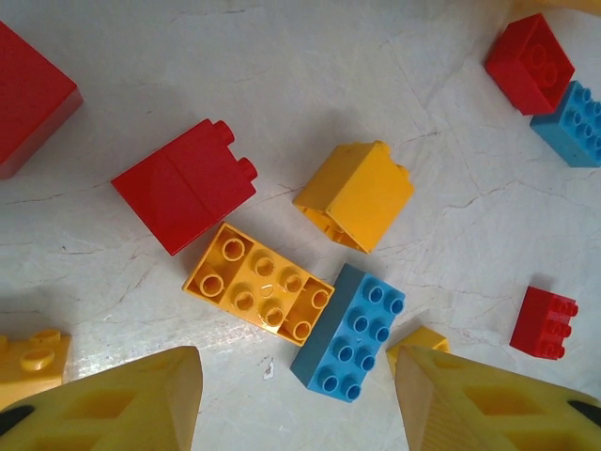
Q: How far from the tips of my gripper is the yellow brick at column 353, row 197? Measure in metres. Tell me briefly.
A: Estimated at 0.082 metres.
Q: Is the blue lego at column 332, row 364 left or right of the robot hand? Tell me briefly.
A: Looks like right.
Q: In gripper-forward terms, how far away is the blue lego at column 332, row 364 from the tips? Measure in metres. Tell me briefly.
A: The blue lego at column 332, row 364: 0.065 metres.
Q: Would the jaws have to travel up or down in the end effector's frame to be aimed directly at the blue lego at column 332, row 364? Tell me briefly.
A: The gripper should go down.
